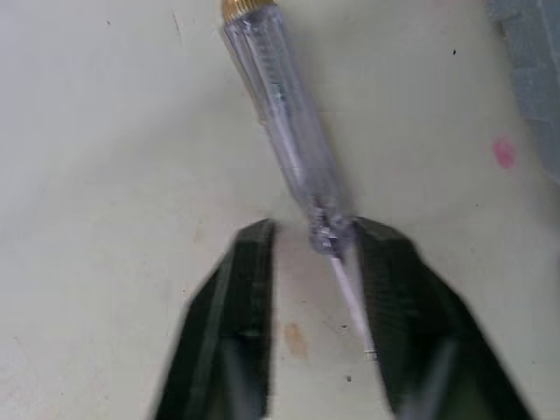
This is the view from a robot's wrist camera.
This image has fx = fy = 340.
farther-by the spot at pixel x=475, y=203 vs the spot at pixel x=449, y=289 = 1.1 inches
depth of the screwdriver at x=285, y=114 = 3.5 inches
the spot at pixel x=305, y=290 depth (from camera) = 4.1 inches
